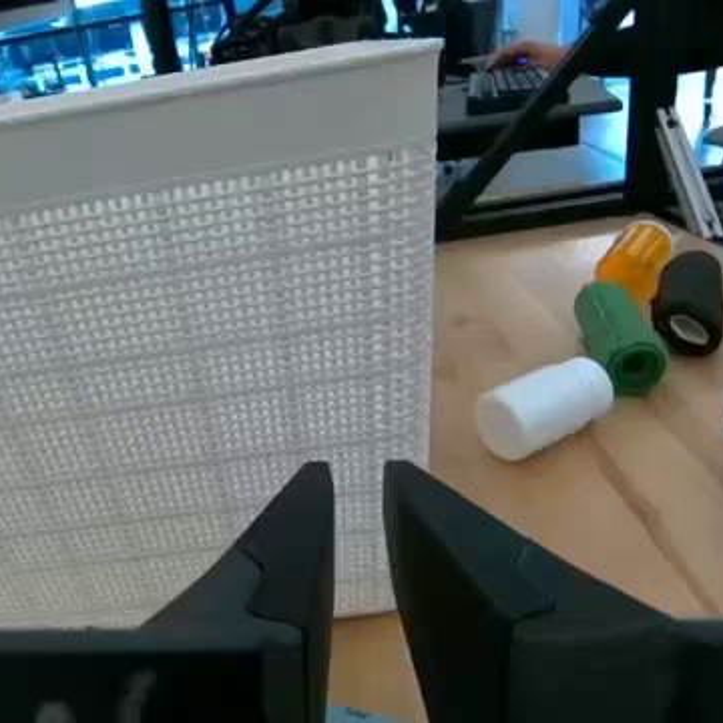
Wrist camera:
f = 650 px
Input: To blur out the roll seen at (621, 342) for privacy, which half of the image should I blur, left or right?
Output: right
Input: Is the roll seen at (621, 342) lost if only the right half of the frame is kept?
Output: no
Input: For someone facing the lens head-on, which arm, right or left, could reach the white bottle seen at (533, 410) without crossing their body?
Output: left
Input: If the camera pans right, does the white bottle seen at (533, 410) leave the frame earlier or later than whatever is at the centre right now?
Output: later
